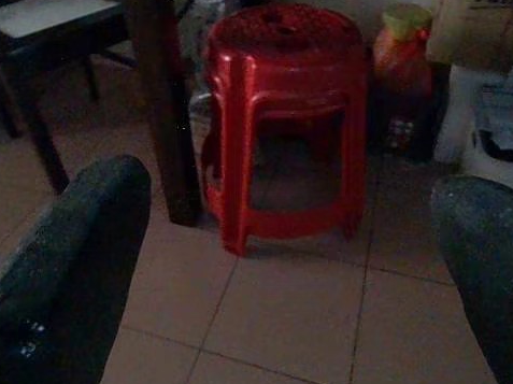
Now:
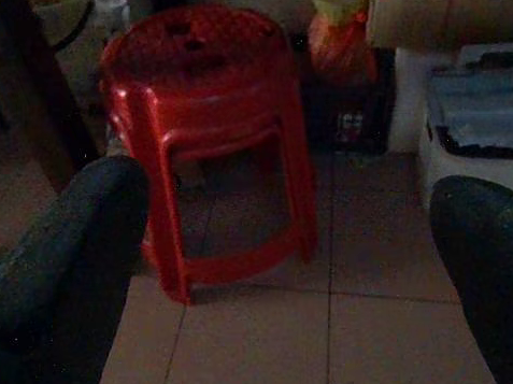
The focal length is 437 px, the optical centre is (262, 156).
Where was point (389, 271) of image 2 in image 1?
[423, 258]
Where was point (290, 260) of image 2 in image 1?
[334, 236]
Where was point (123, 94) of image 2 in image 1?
[226, 59]
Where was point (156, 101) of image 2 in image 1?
[254, 66]
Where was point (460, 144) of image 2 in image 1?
[501, 147]
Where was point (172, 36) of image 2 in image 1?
[267, 23]
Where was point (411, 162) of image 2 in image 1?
[453, 172]
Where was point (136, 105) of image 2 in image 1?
[236, 69]
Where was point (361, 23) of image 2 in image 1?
[423, 40]
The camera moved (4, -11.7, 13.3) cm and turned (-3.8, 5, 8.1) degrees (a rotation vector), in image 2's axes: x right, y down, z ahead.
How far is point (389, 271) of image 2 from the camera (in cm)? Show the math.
In image 1: (423, 258)
Lens distortion: small
With the camera's turn undone = (423, 258) rotated by (3.8, -5, -8.1) degrees = (390, 205)
Disparity in y = 205 - 271 = -66 px
Pixels from centre = 205 - 156 = 49 px
Depth = (focal length · move down - pixels from centre · move ahead) / disparity = (437 · (-11.7) - 49 · 13.3) / (-66) = (-5112.9 - 651.7) / (-66) = -5764.6 / (-66) = 87.3 cm
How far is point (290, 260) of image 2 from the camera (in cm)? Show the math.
In image 1: (334, 236)
Lens distortion: small
With the camera's turn undone = (334, 236) rotated by (3.8, -5, -8.1) degrees = (303, 198)
Disparity in y = 198 - 260 = -62 px
Pixels from centre = 198 - 156 = 42 px
Depth = (focal length · move down - pixels from centre · move ahead) / disparity = (437 · (-11.7) - 42 · 13.3) / (-62) = (-5112.9 - 558.6) / (-62) = -5671.5 / (-62) = 91.5 cm
